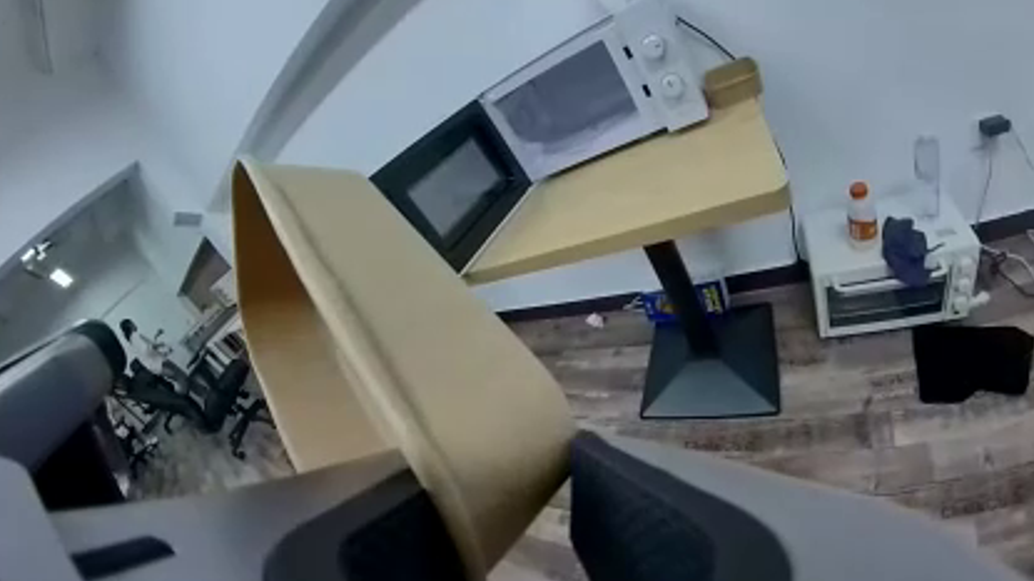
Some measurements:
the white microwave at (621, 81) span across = 24 cm
